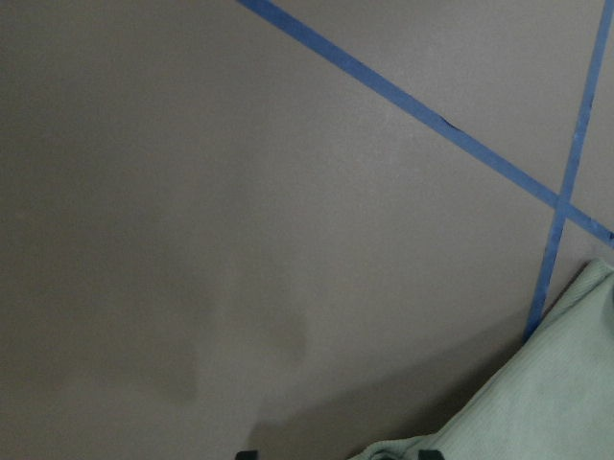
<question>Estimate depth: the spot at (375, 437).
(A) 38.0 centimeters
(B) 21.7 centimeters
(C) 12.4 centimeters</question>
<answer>B</answer>
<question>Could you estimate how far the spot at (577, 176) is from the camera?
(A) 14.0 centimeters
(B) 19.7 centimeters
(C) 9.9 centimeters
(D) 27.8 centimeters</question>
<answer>D</answer>
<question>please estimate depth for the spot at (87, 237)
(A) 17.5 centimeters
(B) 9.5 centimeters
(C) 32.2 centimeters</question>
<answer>A</answer>
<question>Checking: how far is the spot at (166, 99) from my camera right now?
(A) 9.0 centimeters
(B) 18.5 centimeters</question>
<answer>B</answer>
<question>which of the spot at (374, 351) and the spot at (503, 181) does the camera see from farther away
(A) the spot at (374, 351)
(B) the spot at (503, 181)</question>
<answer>B</answer>
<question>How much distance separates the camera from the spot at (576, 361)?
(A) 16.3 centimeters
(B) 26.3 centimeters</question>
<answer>B</answer>
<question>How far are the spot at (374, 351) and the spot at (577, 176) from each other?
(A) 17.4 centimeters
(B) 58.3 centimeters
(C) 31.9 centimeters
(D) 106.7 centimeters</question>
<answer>A</answer>
